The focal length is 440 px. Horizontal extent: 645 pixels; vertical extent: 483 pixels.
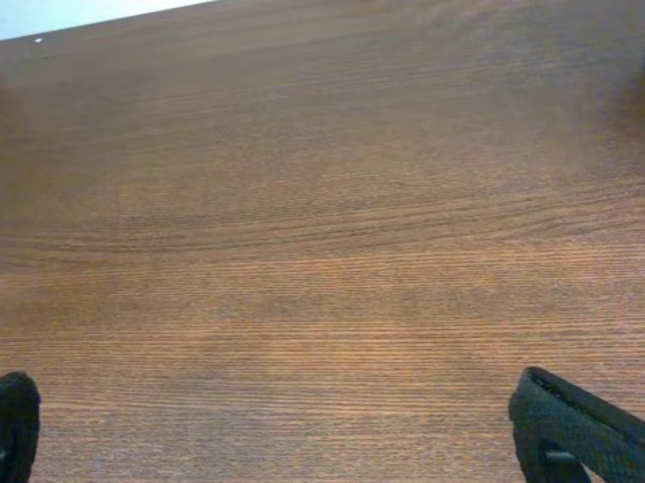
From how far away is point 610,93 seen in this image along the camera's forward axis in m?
0.329

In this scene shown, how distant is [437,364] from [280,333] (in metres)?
0.085

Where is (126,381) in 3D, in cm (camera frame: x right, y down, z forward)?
(-11.1, 8.0, 24.0)

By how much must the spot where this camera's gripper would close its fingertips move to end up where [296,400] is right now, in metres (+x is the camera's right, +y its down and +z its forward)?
(-0.007, 0.047, 0.126)

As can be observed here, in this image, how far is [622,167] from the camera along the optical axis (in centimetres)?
28.4

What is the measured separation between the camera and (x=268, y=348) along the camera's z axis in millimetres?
241

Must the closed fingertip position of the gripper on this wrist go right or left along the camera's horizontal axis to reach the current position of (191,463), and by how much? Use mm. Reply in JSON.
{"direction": "left", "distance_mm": 57}

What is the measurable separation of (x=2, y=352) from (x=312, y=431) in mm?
207

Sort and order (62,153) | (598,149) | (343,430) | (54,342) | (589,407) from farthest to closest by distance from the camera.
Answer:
(62,153) > (598,149) > (54,342) > (343,430) > (589,407)

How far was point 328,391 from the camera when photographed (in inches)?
8.72

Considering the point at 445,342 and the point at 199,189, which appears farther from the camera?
the point at 199,189

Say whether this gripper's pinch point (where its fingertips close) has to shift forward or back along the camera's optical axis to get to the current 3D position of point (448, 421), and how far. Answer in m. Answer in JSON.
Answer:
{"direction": "forward", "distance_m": 0.111}

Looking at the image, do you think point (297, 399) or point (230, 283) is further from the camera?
point (230, 283)

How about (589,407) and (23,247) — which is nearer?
(589,407)

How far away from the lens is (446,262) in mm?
259

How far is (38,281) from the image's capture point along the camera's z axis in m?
0.297

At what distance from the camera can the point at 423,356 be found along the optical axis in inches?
8.90

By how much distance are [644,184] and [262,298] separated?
0.787 ft

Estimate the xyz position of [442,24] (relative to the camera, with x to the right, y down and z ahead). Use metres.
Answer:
(0.115, -0.209, 0.426)

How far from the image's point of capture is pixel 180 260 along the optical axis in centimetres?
28.9

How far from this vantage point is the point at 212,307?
10.33 inches

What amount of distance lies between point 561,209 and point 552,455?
0.220 meters

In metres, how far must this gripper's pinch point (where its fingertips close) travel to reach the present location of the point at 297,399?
0.135

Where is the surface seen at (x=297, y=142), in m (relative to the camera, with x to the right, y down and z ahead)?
(-0.020, -0.079, 0.348)

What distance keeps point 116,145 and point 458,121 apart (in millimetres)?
294

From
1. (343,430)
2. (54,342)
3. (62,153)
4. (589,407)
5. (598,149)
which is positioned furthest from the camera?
(62,153)

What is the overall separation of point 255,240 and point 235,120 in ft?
0.468
